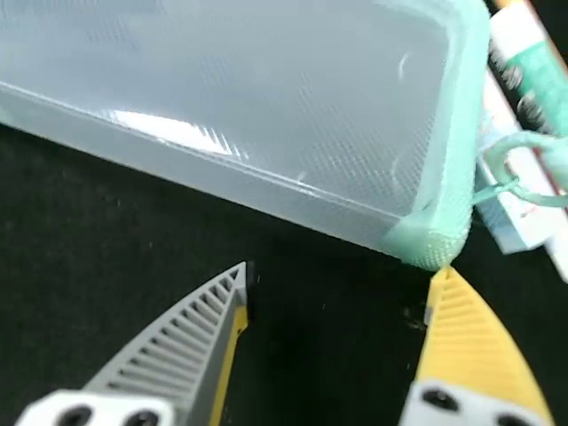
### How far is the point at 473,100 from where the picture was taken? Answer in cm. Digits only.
15.3

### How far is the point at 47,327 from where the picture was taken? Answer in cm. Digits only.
14.1

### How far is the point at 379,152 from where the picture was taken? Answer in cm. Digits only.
16.7

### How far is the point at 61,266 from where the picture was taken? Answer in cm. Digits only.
14.7

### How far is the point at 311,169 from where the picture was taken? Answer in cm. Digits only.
16.1

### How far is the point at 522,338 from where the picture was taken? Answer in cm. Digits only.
16.2

